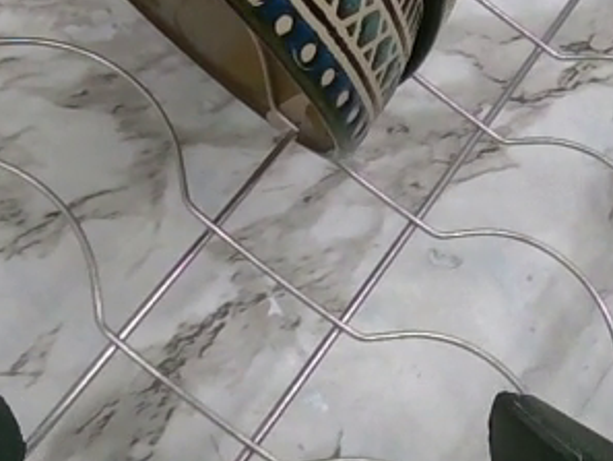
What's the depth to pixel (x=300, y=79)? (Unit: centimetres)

Approximately 15.1 centimetres

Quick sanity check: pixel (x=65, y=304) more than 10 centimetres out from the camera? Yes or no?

Yes

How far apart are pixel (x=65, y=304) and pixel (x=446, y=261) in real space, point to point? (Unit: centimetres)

Approximately 12.5 centimetres

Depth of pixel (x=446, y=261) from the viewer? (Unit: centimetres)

Approximately 27.4 centimetres

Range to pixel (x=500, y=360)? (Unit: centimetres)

Approximately 26.7 centimetres

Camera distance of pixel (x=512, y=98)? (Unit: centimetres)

Approximately 30.5 centimetres

